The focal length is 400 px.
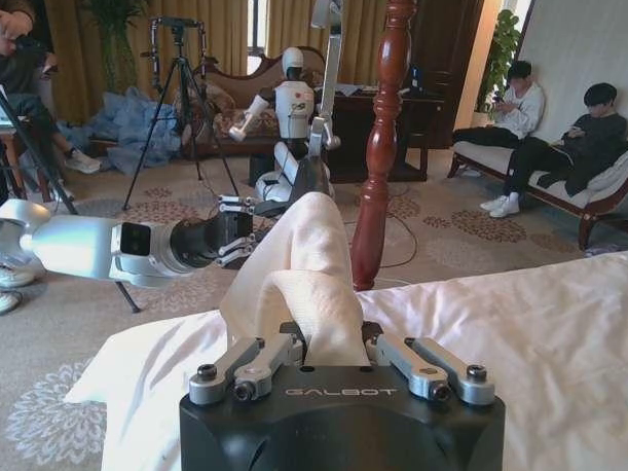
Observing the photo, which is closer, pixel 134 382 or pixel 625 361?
pixel 134 382

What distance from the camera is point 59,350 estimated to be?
1569mm

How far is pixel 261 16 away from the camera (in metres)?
4.63

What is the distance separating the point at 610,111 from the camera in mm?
3323

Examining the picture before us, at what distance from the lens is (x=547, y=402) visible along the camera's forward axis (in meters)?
0.78

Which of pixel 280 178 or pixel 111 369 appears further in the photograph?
pixel 280 178

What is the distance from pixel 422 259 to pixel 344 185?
1294 millimetres

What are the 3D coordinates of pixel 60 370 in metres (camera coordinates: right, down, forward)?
(-0.957, 0.510, 1.481)

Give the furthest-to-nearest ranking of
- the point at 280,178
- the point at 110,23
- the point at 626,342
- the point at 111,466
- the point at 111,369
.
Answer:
the point at 110,23
the point at 280,178
the point at 626,342
the point at 111,369
the point at 111,466

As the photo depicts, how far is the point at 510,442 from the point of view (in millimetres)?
670

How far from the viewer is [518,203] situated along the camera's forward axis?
336.1 centimetres

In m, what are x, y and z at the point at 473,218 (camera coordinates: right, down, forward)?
(1.296, -0.138, 3.288)

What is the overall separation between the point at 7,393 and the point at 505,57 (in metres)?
5.83

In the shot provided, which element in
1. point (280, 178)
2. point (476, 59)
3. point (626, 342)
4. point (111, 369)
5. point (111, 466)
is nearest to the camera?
point (111, 466)

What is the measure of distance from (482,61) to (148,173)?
4.11 meters

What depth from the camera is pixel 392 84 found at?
3.395 feet

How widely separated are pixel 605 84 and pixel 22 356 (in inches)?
166.03

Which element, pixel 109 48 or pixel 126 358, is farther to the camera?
pixel 109 48

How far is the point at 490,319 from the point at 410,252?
1676mm

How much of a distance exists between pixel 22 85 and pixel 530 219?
12.820 feet

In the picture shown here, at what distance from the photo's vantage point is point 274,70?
453.6cm

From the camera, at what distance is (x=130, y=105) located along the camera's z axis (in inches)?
142.14

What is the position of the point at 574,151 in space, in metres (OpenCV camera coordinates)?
(2.116, -0.683, 3.281)
